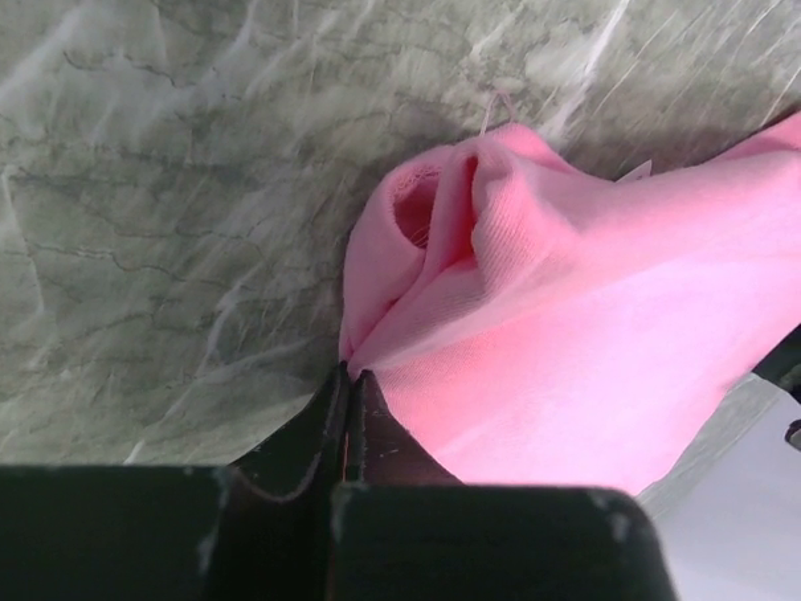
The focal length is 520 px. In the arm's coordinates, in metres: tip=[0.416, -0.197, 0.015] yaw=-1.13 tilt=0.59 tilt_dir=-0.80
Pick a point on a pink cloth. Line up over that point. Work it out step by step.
Pink cloth: pixel (552, 321)
Going straight down, the gripper lands at: (346, 368)
Gap right in the image ≈ 0.054 m
Gap up in the image ≈ 0.012 m
Image right, in the arm's axes = (cos(yaw), sin(yaw)) = (cos(-1.13), sin(-1.13)) = (0.427, -0.904)
Image up, in the arm's axes = (-sin(yaw), cos(yaw)) = (0.904, 0.427)
Move = gap right × image right + gap up × image up = 0.054 × (0.427, -0.904) + 0.012 × (0.904, 0.427) = (0.034, -0.044) m
Goal = tip + move = (0.416, -0.197) + (0.034, -0.044) = (0.450, -0.241) m
Distance to move = √(0.034² + (-0.044)²) = 0.056 m
Lined up before the move (within 0.02 m)? 0.056 ≥ 0.02, so no
